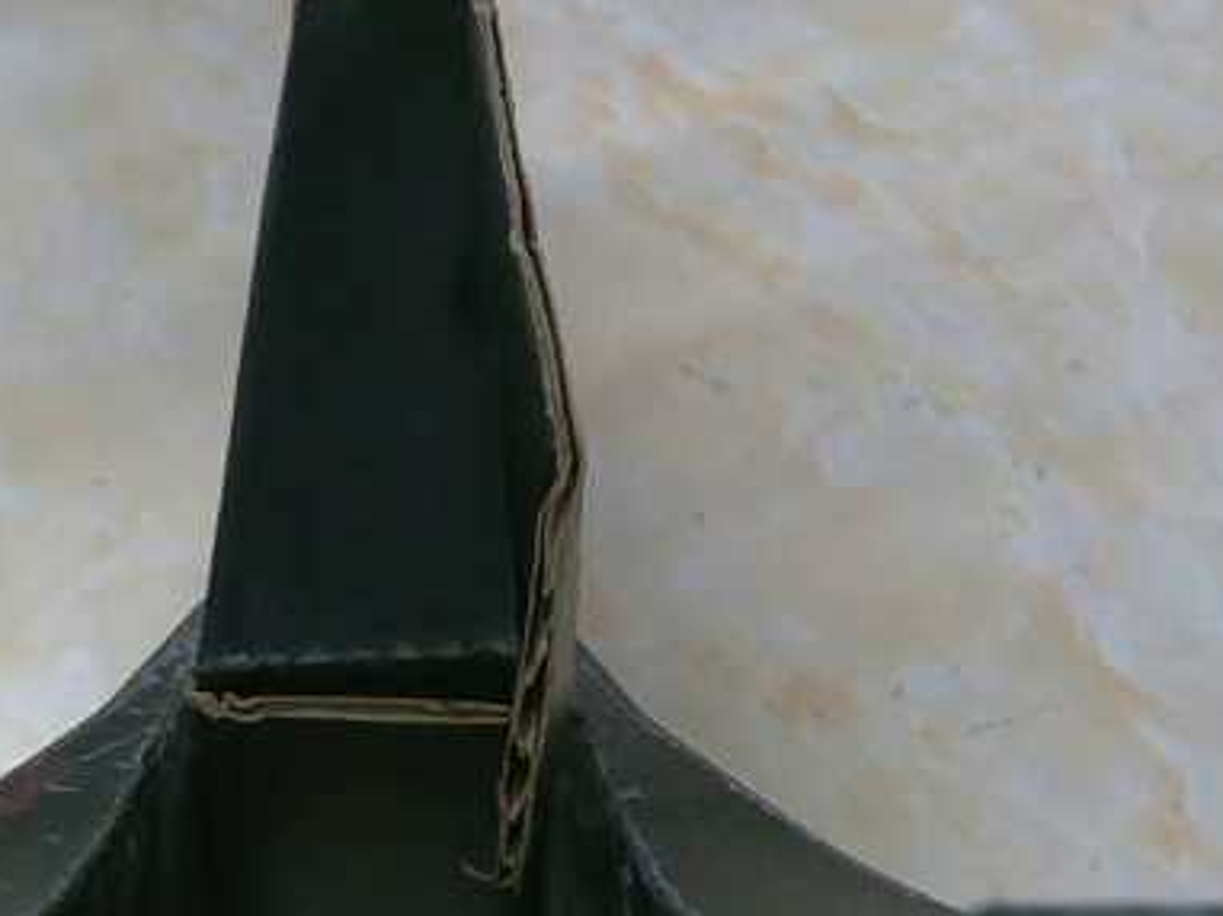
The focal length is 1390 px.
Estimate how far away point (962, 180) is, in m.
0.321
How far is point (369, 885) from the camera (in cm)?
10.6
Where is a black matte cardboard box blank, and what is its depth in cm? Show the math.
Position in the image: (388, 594)
Edge pixels: (226, 475), (575, 524)
Span in the image = √((575 − 226)² + (524 − 475)²) = 352 px
True span ≈ 2.8 cm
Depth = focal length × true span / span in the image = 1390 × 2.8 / 352 = 11.1 cm
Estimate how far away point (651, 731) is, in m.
0.106
